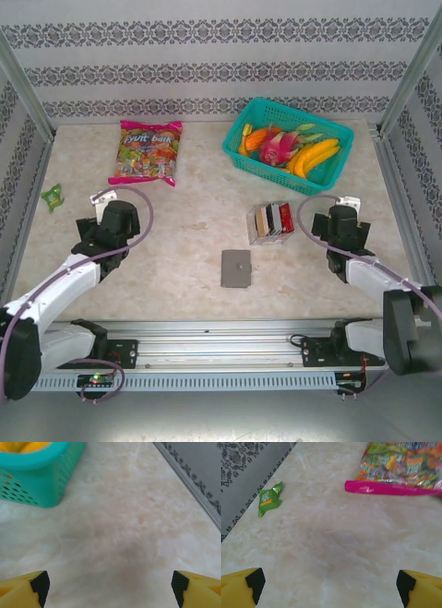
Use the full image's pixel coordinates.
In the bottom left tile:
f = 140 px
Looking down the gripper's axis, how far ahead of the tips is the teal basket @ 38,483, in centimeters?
around 7.1 centimeters

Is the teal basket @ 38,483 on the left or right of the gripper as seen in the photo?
left

